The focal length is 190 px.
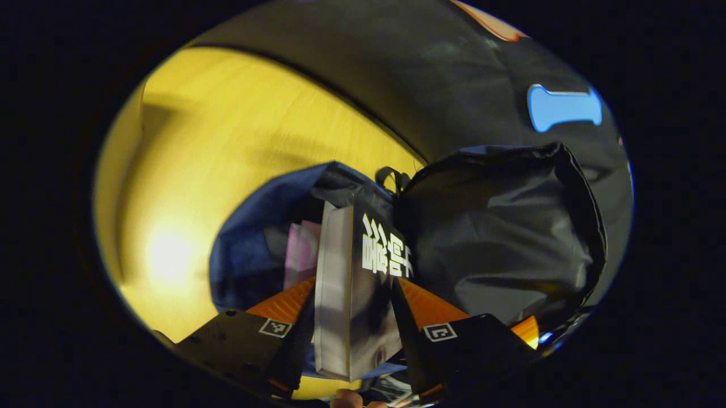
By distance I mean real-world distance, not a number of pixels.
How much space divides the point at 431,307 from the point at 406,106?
0.34m

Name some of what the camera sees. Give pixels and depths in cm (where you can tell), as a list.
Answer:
- bench (216,148): 16.3 cm
- pink book (300,249)
- schoolbag (255,249)

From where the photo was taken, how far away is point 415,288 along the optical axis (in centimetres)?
12.4

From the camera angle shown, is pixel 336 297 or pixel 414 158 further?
pixel 414 158

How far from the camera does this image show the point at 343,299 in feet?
0.30

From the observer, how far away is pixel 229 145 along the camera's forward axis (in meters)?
0.18

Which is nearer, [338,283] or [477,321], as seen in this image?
[477,321]

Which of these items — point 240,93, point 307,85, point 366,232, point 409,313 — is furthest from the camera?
point 307,85

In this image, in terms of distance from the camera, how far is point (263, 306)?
81 millimetres

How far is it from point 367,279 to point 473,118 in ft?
1.16

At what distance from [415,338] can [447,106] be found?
1.158 feet

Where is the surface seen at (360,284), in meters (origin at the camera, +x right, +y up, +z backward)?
(-0.001, -0.053, -0.101)

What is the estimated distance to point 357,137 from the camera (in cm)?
32.8

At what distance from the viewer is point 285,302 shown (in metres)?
0.09

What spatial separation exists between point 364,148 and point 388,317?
0.32 metres

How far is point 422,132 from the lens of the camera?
1.130 ft

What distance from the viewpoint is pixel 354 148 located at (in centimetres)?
32.4

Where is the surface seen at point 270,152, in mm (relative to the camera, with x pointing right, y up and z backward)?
(-131, 88, -224)
